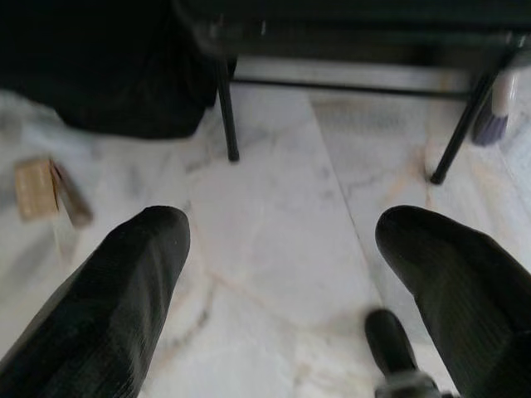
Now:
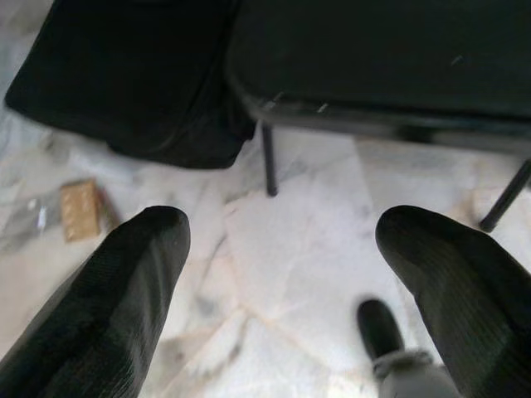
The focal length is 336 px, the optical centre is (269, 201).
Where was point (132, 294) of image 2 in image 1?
on the gripper
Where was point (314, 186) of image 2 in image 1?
[275, 151]
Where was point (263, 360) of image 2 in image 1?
[231, 323]
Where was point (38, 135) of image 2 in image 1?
out of view
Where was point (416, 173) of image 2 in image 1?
[372, 134]
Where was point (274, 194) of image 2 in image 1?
[236, 161]
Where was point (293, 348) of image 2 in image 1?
[260, 309]
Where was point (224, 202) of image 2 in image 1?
[187, 172]
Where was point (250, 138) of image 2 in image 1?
[211, 106]
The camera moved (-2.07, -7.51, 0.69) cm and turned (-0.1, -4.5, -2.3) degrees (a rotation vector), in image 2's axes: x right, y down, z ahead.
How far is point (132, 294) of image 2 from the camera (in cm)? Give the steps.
Match in image 1: it moves with the camera, so can't triangulate
Depth ≈ 6.3 cm
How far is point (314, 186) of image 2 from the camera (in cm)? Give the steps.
Match in image 1: (275, 151)
Lens distortion: small
Without the rotation = (275, 151) rotated by (0.1, 4.5, 2.3) degrees = (304, 151)
Parallax in y = 151 − 186 = -35 px
Pixels from centre = 151 − 201 = -50 px
Depth = (focal length × move down − pixels from centre × move ahead) ÷ parallax = (336 × (-7.51) − (-50) × 0.69) ÷ (-35) = (-2523.36 − (-34.5)) ÷ (-35) = -2488.86 ÷ (-35) = 71.1 cm
